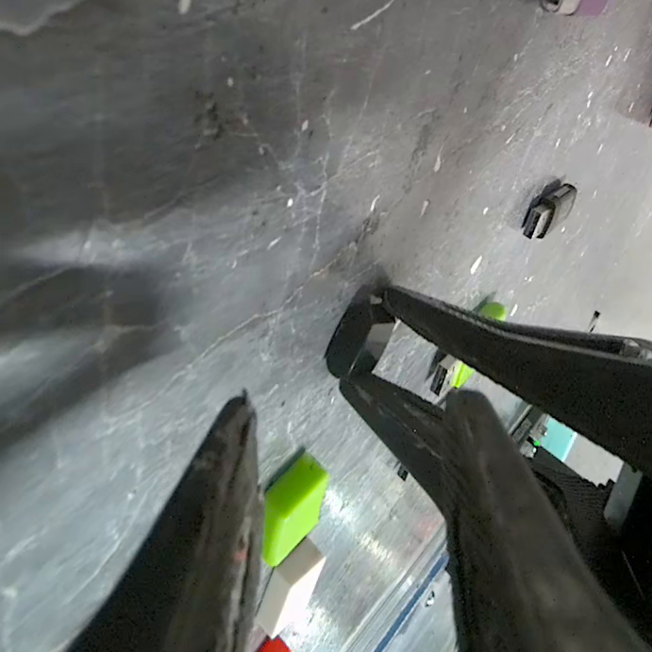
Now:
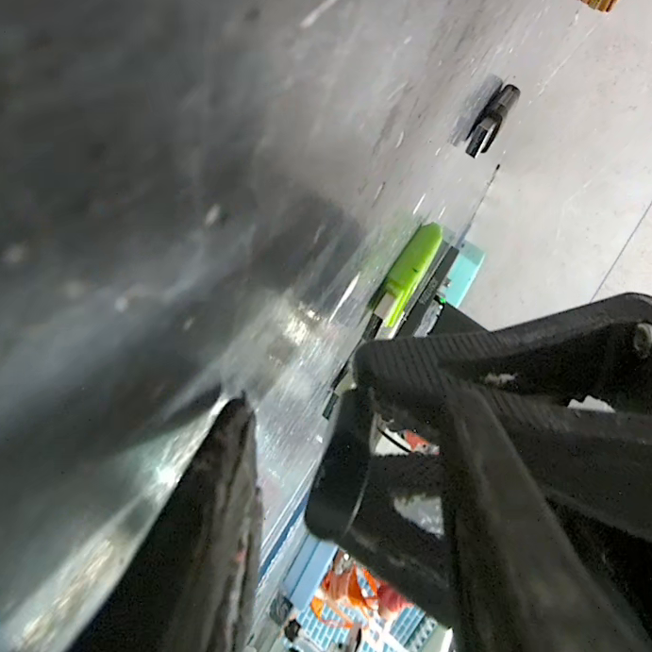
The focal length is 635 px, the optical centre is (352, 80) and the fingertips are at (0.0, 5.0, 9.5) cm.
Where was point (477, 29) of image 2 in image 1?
[500, 97]
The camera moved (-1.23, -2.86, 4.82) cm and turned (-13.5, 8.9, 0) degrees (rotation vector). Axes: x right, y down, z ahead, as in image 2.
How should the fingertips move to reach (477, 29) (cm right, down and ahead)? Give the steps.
In image 1: (500, 97)
Lens distortion: small
With the camera's turn undone = (500, 97) rotated by (13.5, -8.9, 0) degrees = (400, -53)
Parallax in y = -53 - 29 = -82 px
Pixels from centre = -53 - 80 = -133 px
Depth = (focal length * move down - pixels from centre * move ahead) / parallax = (635 * (-2.86) - (-133) * 4.82) / (-82) = (-1816.1 - (-641.06)) / (-82) = -1175.04 / (-82) = 14.3 cm
Right of the camera = (x - centre x) * depth / focal length = (477 - 352) * 14.3 / 635 = 2.8 cm
Down from the camera = (y - centre y) * depth / focal length = (29 - 80) * 14.3 / 635 = -1.1 cm
From the fingertips = (right, down, depth) - fingertips = (2.8, -1.1, 14.3) - (0.0, 5.0, 9.5) = (2.8, -6.1, 4.8) cm
Is that point where the fingertips would close? no
